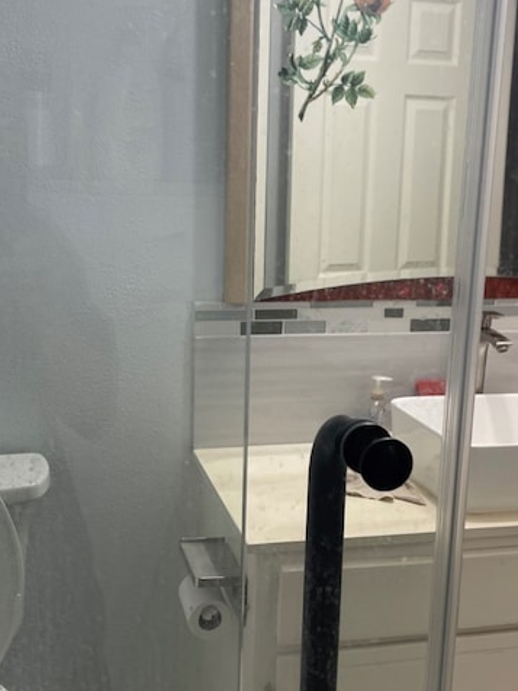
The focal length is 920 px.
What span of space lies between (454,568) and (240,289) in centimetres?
35

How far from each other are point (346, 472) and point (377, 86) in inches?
14.1

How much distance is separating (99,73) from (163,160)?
0.35 ft

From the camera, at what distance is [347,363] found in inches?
40.9

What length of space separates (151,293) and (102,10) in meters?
0.29

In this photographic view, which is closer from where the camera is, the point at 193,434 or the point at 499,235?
the point at 193,434

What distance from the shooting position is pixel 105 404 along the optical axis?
3.38ft

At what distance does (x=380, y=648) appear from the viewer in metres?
0.88

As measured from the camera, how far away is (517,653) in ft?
5.28

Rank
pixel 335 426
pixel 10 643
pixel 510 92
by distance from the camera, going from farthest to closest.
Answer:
1. pixel 510 92
2. pixel 10 643
3. pixel 335 426

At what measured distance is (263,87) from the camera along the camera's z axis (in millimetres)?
853

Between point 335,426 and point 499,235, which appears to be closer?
point 335,426

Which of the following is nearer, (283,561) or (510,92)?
(283,561)

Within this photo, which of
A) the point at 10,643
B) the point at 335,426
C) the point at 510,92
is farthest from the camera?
the point at 510,92

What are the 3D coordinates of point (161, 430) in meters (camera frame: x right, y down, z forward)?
(-0.11, 0.10, 1.04)

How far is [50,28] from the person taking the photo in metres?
0.93

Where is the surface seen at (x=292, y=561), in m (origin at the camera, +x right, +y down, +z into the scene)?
(0.03, 0.20, 0.87)

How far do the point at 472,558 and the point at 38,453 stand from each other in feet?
2.75

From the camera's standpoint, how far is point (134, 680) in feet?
3.36

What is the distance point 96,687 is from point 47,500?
0.21m

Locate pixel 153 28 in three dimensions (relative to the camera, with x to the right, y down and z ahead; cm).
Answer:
(-11, -32, 95)

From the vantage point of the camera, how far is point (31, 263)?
97cm

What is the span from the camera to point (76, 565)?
1.02 m
